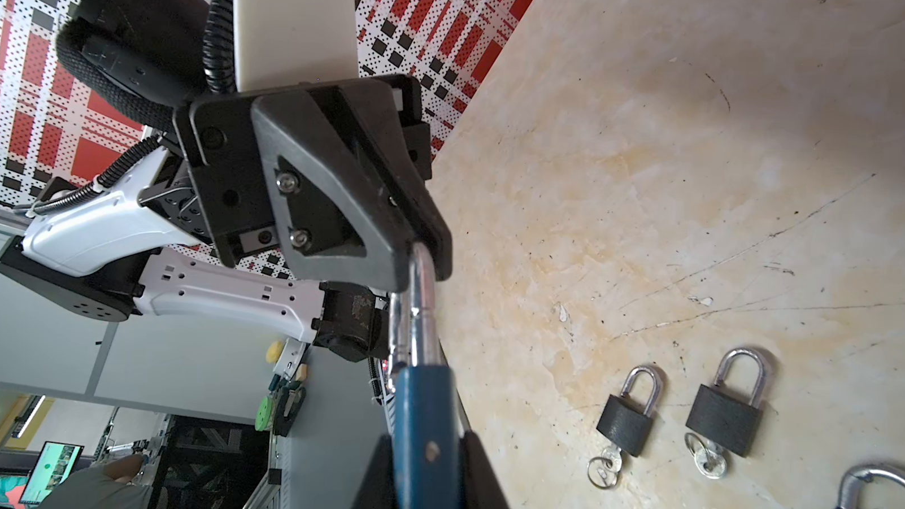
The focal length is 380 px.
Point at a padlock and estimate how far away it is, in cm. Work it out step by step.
Position in the image: (725, 419)
Endpoints: (715, 442), (750, 348)
Size in pixels = sqrt((750 - 715)**2 + (442 - 348)**2) = 100 px
Physical size ~ 5.9 cm
Depth = focal length * physical size / size in pixels = 380 * 5.9 / 100 = 22.4 cm
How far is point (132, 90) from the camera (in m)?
0.192
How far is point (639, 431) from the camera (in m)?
0.270
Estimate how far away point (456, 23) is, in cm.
65.7
